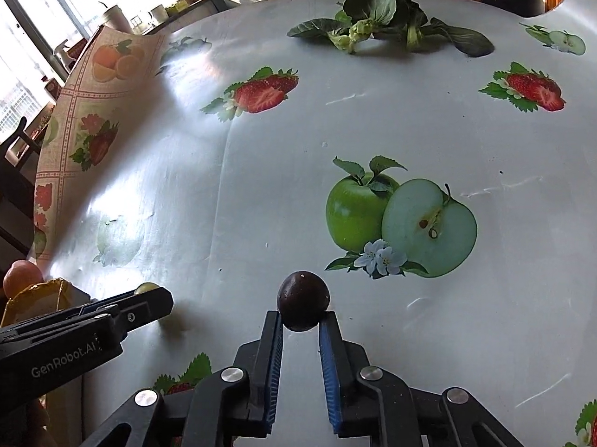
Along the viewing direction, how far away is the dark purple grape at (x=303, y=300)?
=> 11.8 centimetres
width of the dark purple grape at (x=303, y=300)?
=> 2.3 centimetres
